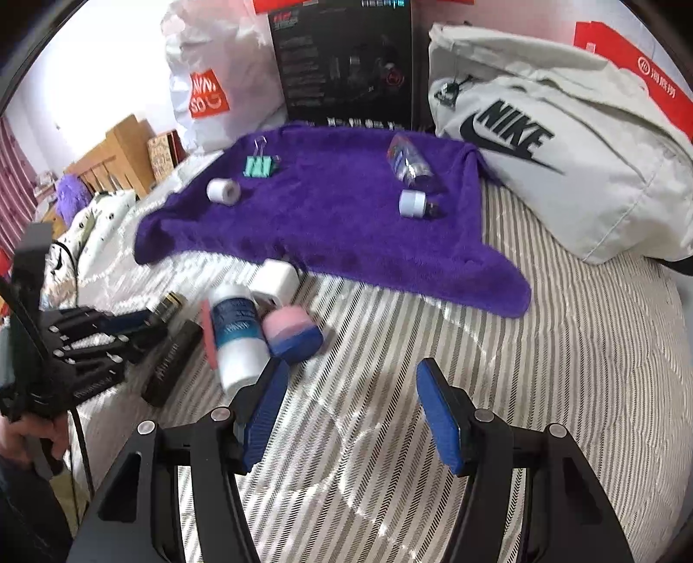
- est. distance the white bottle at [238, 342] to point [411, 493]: 13.6 centimeters
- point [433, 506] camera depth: 11.3 centimeters
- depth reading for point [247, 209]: 26.9 centimeters
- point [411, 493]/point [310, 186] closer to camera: point [411, 493]
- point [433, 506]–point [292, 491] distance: 8.3 centimeters
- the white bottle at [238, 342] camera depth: 14.8 centimeters
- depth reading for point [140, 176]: 62.0 centimeters
